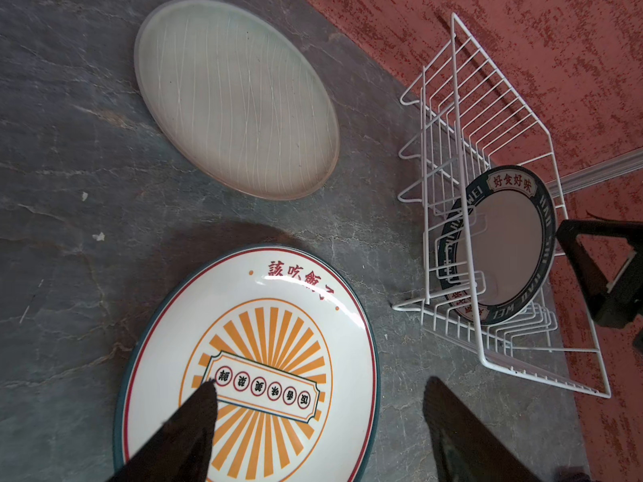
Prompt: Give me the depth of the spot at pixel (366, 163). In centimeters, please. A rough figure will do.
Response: It's roughly 38 cm from the lens.

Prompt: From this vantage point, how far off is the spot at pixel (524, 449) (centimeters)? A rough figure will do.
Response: It's roughly 43 cm from the lens.

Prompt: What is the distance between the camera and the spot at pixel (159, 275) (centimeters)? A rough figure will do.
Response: It's about 20 cm away.

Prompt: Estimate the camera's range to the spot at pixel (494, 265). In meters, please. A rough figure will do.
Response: It's 0.32 m away.

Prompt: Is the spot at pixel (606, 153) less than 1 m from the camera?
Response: Yep

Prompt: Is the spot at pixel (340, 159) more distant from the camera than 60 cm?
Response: Nope

